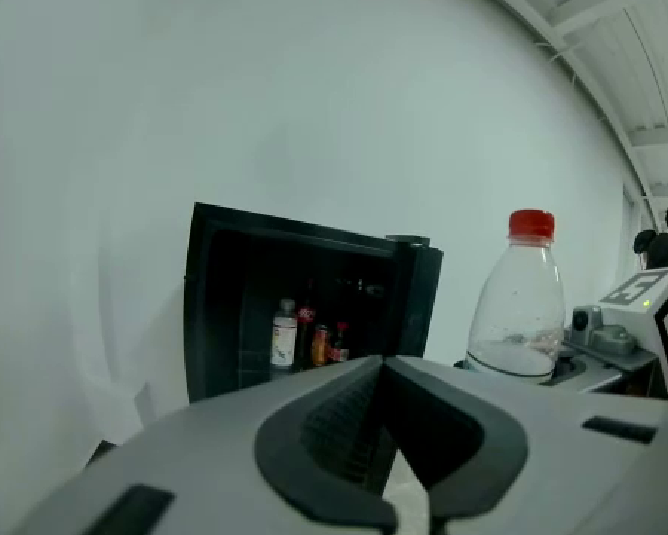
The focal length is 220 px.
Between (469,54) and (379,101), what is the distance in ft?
2.152

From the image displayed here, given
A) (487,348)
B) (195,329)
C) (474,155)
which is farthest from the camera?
(474,155)

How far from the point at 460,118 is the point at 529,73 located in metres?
0.849

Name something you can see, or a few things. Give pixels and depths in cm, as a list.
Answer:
- held bottle (517, 306): 10.6 cm

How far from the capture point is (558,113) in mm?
827

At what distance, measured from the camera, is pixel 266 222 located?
1.094 feet

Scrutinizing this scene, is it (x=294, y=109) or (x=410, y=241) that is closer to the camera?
(x=410, y=241)

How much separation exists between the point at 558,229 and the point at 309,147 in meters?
1.491

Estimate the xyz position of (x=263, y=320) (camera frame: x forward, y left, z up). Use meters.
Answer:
(0.642, 0.203, -0.150)

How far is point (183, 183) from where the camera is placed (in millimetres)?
572

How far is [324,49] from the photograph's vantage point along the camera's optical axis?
1.895 feet

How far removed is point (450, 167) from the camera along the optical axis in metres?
0.738

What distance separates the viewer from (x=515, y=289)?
10.9 cm

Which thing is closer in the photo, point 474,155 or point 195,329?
point 195,329

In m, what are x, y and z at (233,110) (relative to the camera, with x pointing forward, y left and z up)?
(0.565, 0.312, 0.445)

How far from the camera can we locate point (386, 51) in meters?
0.614

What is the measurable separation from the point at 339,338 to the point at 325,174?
47.0 centimetres

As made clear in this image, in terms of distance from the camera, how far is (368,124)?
0.652m
